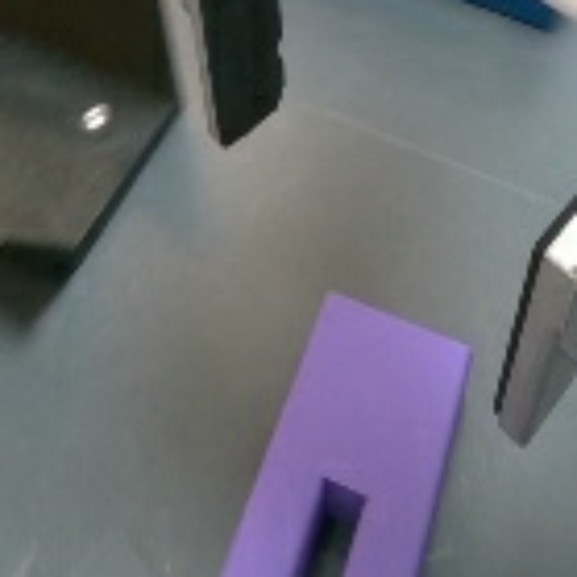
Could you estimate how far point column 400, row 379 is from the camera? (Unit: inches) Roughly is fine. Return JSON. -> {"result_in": 8}
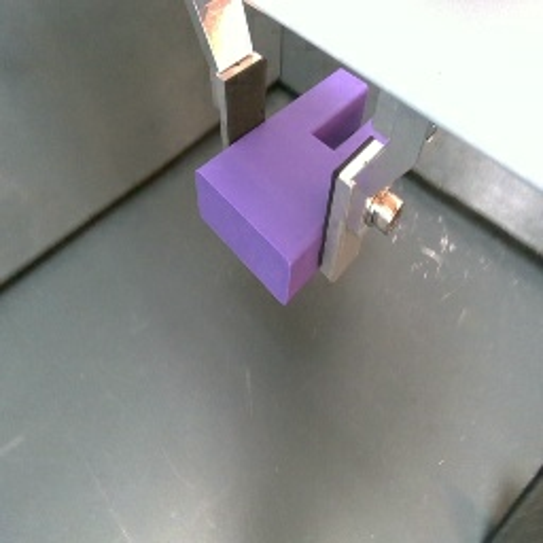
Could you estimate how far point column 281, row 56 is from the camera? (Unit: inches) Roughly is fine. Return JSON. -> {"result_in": 12}
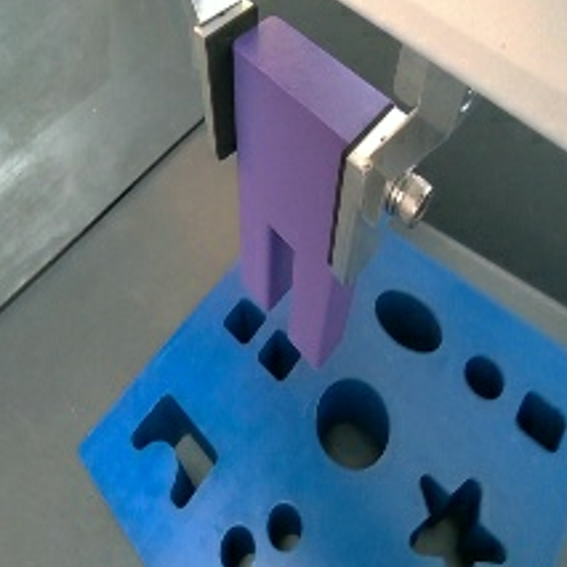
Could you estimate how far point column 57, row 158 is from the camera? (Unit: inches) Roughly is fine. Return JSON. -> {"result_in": 16}
